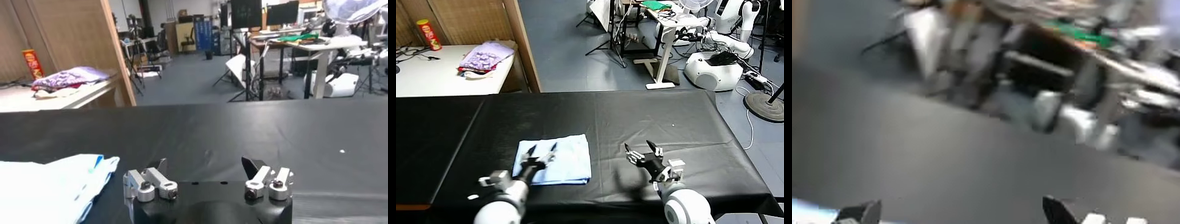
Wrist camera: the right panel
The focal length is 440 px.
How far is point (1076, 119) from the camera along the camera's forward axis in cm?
284.8

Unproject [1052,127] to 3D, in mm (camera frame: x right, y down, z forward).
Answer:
(376, 87, 2561)

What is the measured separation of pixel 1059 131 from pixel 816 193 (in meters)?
2.67

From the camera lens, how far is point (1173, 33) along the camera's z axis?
5.500ft

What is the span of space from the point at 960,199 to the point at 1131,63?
154.2cm

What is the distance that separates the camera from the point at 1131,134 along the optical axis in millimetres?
3689

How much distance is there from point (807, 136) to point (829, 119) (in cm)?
5.0

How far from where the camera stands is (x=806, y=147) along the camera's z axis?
0.40 m

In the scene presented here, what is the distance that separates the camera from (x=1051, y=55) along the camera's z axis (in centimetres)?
407.3

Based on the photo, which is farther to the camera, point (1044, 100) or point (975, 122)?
point (1044, 100)

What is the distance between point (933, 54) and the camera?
10.784 ft

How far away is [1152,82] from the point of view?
1.65 m

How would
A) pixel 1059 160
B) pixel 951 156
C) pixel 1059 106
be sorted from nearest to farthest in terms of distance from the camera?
pixel 951 156
pixel 1059 160
pixel 1059 106

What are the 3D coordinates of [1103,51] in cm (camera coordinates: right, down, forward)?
(48.6, -25.4, 187.7)

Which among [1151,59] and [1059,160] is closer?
[1059,160]

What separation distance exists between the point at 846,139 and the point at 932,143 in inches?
4.14

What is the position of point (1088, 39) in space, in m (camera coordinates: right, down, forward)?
(0.473, -0.339, 2.086)

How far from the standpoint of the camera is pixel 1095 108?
10.238ft

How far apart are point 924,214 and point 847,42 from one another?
321.3 centimetres

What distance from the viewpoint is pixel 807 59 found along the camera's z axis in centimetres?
273.4

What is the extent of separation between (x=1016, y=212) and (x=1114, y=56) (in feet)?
5.03

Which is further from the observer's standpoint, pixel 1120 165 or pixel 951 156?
pixel 1120 165

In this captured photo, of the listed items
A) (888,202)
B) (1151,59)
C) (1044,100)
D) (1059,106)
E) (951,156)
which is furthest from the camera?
(1044,100)
